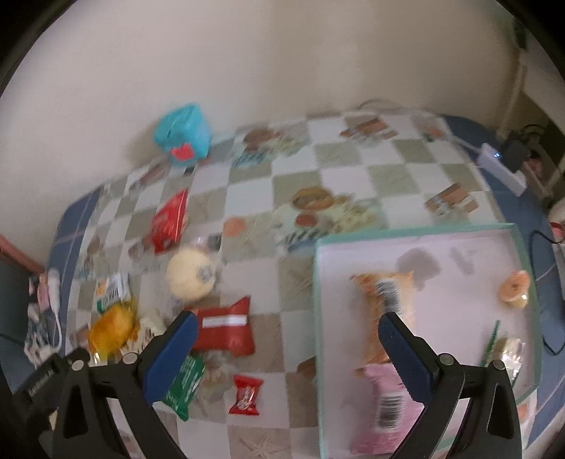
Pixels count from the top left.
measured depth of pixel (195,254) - 0.218 m
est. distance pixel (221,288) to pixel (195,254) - 0.049 m
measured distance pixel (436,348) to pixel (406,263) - 0.099 m
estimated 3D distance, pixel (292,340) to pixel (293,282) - 0.060 m
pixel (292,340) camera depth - 0.200 m
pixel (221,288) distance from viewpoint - 0.235 m
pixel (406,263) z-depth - 0.210 m
